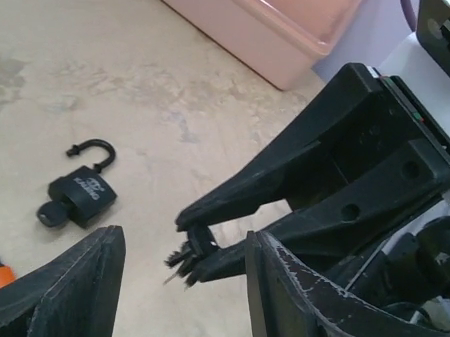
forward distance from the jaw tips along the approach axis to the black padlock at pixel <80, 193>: 8 inches
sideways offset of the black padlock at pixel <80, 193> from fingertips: 5 inches left
